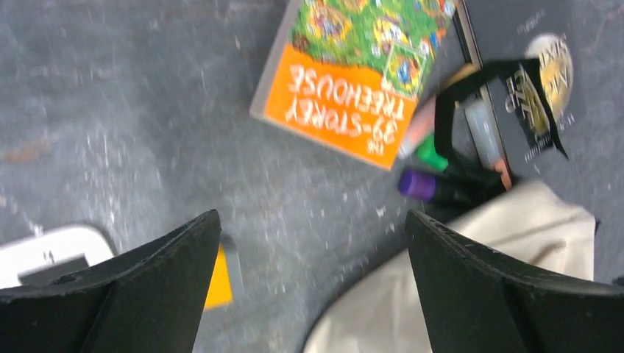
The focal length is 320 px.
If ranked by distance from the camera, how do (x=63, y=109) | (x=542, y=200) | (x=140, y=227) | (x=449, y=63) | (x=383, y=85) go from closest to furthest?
(x=63, y=109), (x=140, y=227), (x=383, y=85), (x=449, y=63), (x=542, y=200)

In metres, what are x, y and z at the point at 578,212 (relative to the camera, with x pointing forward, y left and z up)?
(0.358, -0.297, -0.039)

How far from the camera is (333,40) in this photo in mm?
228

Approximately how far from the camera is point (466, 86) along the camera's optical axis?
30.0 cm

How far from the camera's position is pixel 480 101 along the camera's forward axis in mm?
327

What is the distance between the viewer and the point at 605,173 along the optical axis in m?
0.493

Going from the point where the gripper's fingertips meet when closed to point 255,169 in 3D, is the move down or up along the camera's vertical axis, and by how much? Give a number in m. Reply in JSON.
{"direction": "up", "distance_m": 0.025}

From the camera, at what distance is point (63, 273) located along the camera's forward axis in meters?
0.210

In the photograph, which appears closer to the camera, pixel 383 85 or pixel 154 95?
pixel 154 95

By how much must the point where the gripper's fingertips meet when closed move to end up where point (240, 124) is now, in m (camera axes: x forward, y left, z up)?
(0.090, 0.056, 0.058)

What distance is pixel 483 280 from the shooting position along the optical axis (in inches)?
3.14

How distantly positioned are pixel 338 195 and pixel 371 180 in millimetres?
37

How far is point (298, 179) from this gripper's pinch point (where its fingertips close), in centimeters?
12.3

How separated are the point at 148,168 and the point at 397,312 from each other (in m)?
0.224

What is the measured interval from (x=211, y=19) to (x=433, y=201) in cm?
26.0

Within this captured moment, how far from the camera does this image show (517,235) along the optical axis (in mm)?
352

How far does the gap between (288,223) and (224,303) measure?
0.263ft

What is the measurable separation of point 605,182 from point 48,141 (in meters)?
0.693

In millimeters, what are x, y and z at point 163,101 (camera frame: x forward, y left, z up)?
(214, 104, 52)

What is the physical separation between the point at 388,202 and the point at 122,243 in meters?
0.230

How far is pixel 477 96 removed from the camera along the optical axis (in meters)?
0.329

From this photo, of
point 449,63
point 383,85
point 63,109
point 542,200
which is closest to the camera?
point 63,109

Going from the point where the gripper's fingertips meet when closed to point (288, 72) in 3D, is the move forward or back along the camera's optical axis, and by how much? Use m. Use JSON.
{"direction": "forward", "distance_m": 0.066}

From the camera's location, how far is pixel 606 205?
1.706ft

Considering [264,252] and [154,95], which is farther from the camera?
[264,252]

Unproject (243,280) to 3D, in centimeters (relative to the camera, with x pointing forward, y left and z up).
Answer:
(26.9, 6.3, -8.7)

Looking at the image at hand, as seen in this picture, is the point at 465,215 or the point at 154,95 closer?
the point at 154,95
